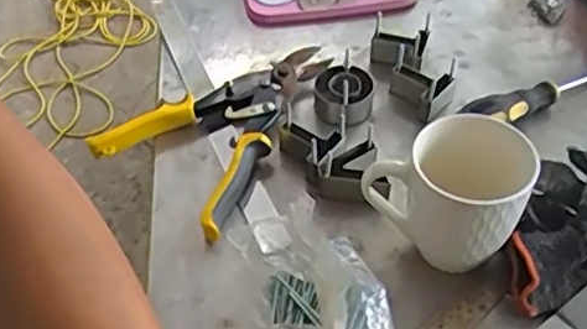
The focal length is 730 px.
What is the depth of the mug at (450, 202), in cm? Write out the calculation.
Edge pixels: (404, 237), (516, 127)
True size: about 11.6 cm
Size in pixels = sqrt((516 - 404)^2 + (237 - 127)^2) = 157 px
Distance from the camera = focal length * true size / size in pixels = 730 * 11.6 / 157 = 53.9 cm
